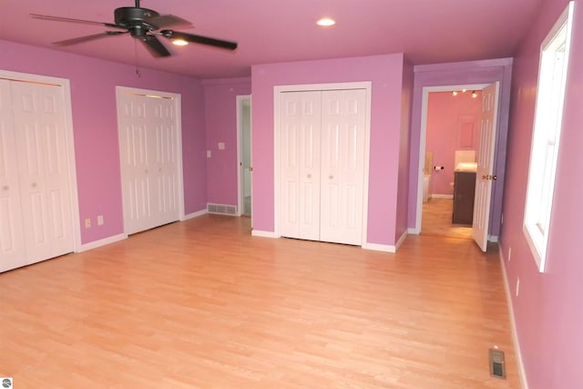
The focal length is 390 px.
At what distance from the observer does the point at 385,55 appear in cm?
466

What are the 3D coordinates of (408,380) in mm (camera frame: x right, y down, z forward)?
(714, 1133, 2375)

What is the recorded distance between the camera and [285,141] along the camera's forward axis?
539cm

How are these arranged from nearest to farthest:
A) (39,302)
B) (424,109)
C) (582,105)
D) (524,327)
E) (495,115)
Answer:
(582,105)
(524,327)
(39,302)
(495,115)
(424,109)

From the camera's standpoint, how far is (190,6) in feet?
9.67

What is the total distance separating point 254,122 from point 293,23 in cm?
228

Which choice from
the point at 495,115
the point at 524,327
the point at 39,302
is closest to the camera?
the point at 524,327

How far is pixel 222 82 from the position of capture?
22.6 feet

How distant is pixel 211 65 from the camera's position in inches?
214

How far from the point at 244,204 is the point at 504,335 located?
5.28 m

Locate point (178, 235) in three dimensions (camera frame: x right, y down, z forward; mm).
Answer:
(-1683, 613, 5824)

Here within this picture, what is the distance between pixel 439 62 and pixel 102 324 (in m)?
4.96

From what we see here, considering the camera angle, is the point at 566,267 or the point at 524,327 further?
the point at 524,327

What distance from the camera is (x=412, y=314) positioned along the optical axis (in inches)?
128

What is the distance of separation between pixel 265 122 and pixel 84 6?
9.23 ft

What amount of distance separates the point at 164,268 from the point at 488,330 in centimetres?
327

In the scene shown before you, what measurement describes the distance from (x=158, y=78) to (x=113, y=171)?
5.40 feet

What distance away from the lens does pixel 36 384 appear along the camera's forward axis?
2.34m

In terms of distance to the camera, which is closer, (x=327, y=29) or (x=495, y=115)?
(x=327, y=29)

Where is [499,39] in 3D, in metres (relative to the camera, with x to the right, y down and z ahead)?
(2.13, -1.59, 3.99)

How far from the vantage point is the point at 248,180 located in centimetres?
779

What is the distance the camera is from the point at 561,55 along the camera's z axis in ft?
8.36

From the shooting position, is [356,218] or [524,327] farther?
[356,218]
